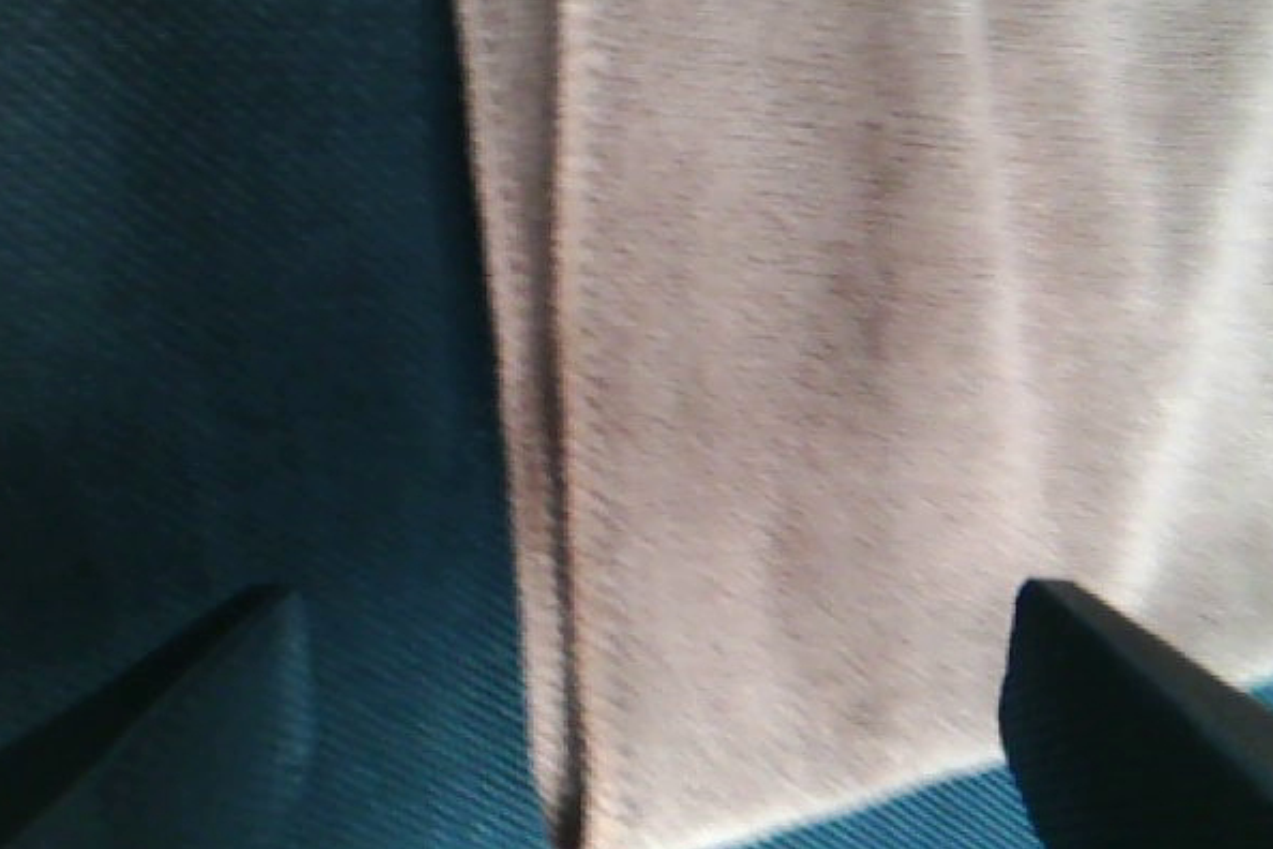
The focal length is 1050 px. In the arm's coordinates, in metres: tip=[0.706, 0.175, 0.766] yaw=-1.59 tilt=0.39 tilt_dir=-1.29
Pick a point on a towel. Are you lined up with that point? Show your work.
Towel: pixel (834, 344)
Going straight down, the gripper lands at: (577, 559)
Offset right in the picture ≈ 0.039 m
Offset up in the picture ≈ 0.029 m
Picture right, in the arm's axes = (cos(yaw), sin(yaw)) = (cos(-1.59), sin(-1.59)) = (-0.019, -1.000)
Picture up, in the arm's axes = (-sin(yaw), cos(yaw)) = (1.000, -0.019)
Move = offset right × picture right + offset up × picture up = 0.039 × (-0.019, -1.000) + 0.029 × (1.000, -0.019) = (0.028, -0.040) m
New position = tip + move = (0.706, 0.175) + (0.028, -0.040) = (0.734, 0.135) m
Length of the move = √(0.028² + (-0.040)²) = 0.049 m
Lined up (within 0.02 m)? 0.049 ≥ 0.02, so no
